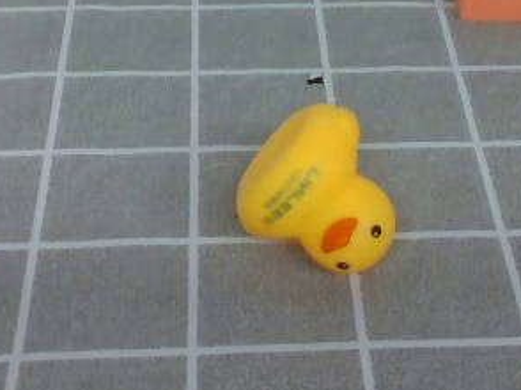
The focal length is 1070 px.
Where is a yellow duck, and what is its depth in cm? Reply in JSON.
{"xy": [314, 190], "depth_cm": 30.8}
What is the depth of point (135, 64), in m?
0.40
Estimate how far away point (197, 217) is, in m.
0.34
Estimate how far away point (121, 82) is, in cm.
39.5
